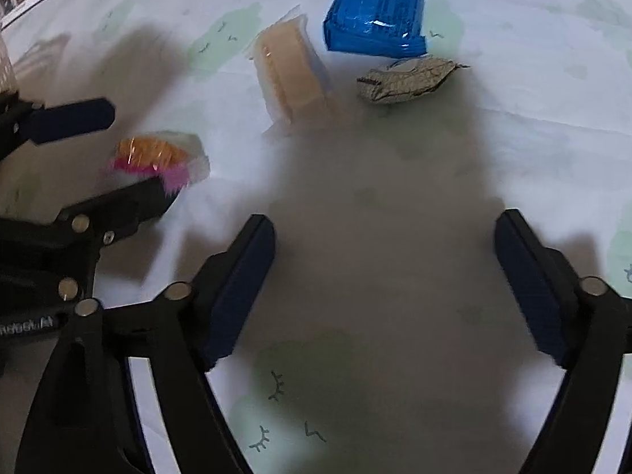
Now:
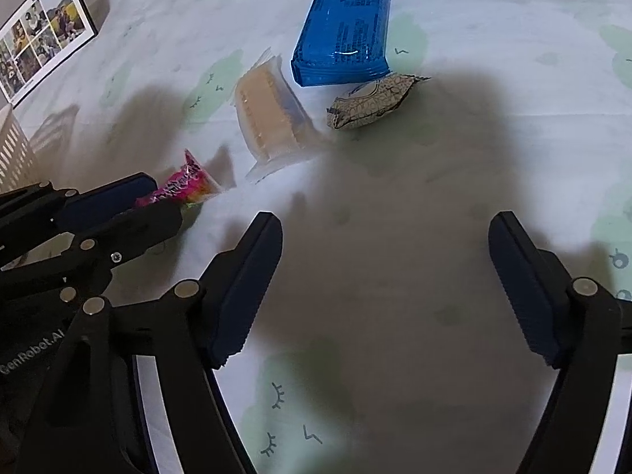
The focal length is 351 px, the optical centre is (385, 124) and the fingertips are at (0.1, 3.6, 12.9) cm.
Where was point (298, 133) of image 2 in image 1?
[328, 97]
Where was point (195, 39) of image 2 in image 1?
out of view
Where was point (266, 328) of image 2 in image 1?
[268, 312]
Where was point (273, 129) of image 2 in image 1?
[300, 89]
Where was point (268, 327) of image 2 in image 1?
[271, 310]
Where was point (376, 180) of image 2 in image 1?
[405, 163]
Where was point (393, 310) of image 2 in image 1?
[413, 303]
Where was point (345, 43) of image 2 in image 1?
[385, 14]
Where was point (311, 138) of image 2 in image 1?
[339, 106]
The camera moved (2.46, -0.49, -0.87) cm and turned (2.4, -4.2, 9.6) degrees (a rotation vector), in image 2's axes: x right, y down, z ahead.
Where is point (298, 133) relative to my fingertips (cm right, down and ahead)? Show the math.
Match in image 1: (328, 97)
Lens distortion: small
With the camera's turn undone = (328, 97) rotated by (-2.4, 4.2, -9.6) degrees = (352, 120)
Shift in x = 352 - 298 = 54 px
Pixels from centre = 352 - 385 = -33 px
Depth = (focal length × move right - pixels from centre × move ahead) / shift = (351 × 2.46 - (-33) × (-0.87)) / 54 = (863.46 - 28.71) / 54 = 834.75 / 54 = 15.5 cm
Right of the camera = (x - centre x) × depth / focal length = (298 - 385) × 15.5 / 351 = -3.8 cm
Down from the camera = (y - centre y) × depth / focal length = (133 - 124) × 15.5 / 351 = 0.4 cm
From the fingertips = (right, down, depth) - fingertips = (-3.8, 0.4, 15.5) - (0.1, 3.6, 12.9) = (-3.9, -3.2, 2.6) cm
Between the fingers? no
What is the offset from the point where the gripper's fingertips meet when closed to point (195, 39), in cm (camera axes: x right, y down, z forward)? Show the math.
Match in image 1: out of view, so can't triangulate
Depth by eye ≈ 27.1 cm
Right of the camera ≈ -16.8 cm
Down from the camera ≈ -7.6 cm
From the fingertips = (right, down, depth) - fingertips = (-16.8, -7.6, 27.1) - (0.1, 3.6, 12.9) = (-16.9, -11.2, 14.2) cm
Between the fingers? no
